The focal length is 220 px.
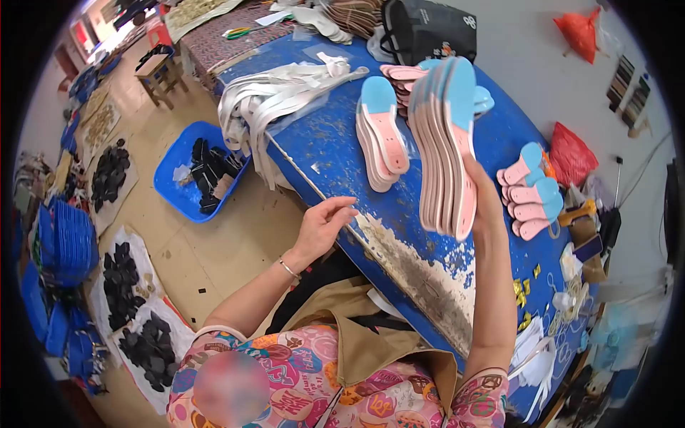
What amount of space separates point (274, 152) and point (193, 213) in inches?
32.13

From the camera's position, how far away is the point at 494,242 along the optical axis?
10.16 inches

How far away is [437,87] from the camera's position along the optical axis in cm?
21.6

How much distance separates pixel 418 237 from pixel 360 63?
1.867ft

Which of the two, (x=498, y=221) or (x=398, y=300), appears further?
(x=398, y=300)

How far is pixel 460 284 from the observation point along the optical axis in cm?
44.5

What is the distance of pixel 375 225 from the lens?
0.46 metres

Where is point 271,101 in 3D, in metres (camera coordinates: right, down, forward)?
(-0.193, -0.289, 0.484)

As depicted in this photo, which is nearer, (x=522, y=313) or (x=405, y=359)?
(x=405, y=359)

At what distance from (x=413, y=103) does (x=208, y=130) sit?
4.461 ft

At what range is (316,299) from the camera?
0.52 metres

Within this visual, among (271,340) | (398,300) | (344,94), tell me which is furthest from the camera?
(344,94)

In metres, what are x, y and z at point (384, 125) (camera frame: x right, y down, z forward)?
(0.081, -0.190, 0.438)

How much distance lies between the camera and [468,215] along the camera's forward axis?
0.864 ft

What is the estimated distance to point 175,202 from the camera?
1.00 metres

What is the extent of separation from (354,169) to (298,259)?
0.828 feet

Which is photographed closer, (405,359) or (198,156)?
(405,359)

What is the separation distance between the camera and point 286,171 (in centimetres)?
55.8

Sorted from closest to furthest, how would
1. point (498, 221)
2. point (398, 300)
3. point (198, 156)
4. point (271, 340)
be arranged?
point (271, 340), point (498, 221), point (398, 300), point (198, 156)

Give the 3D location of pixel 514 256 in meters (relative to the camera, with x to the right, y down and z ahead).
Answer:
(0.473, 0.121, 0.478)

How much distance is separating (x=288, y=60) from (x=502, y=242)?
0.77 m

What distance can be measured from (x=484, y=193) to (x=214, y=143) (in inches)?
56.40

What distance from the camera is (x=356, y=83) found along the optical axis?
0.57m
